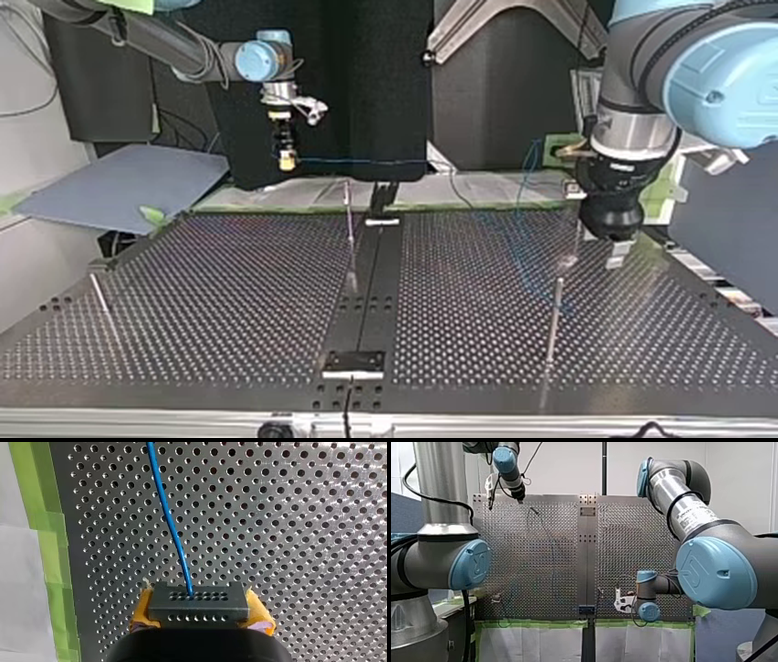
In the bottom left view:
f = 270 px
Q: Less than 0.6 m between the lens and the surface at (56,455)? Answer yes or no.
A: Yes.
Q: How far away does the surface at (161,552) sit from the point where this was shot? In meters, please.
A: 0.372
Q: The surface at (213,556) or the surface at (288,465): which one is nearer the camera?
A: surface at (288,465)
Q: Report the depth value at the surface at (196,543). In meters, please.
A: 0.362
